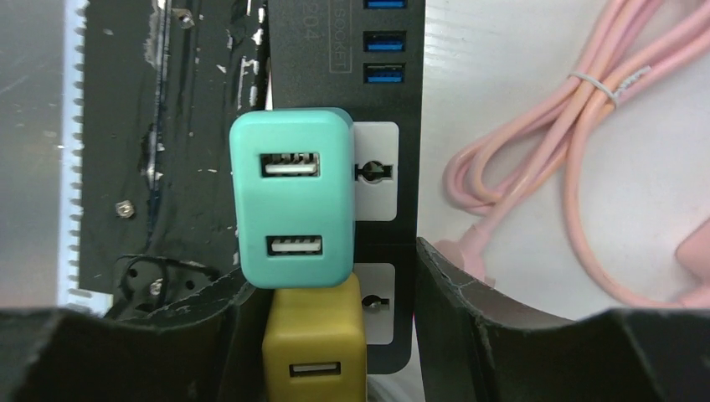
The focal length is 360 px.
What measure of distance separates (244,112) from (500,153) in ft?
0.496

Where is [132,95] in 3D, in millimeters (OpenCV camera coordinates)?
(-137, -67, 223)

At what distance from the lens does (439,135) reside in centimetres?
20.7

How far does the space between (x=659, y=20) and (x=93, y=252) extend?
0.360m

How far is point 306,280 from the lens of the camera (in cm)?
8.9

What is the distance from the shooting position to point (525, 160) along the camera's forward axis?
199 millimetres

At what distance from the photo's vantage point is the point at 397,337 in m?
0.139

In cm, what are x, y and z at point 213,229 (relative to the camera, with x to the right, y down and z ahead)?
(-8.9, 1.7, 23.2)

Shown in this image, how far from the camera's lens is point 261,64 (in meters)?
0.214

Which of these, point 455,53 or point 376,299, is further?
point 455,53

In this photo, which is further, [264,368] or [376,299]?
[376,299]

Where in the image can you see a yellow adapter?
[314, 347]

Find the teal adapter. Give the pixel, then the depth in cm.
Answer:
(293, 198), 8.3 cm

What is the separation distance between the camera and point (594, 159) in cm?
19.9

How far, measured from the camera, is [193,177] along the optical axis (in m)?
0.228

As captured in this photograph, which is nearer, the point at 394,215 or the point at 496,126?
the point at 394,215

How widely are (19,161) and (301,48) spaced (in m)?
0.243

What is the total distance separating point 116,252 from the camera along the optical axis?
238 millimetres

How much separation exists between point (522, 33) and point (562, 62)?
0.087 ft
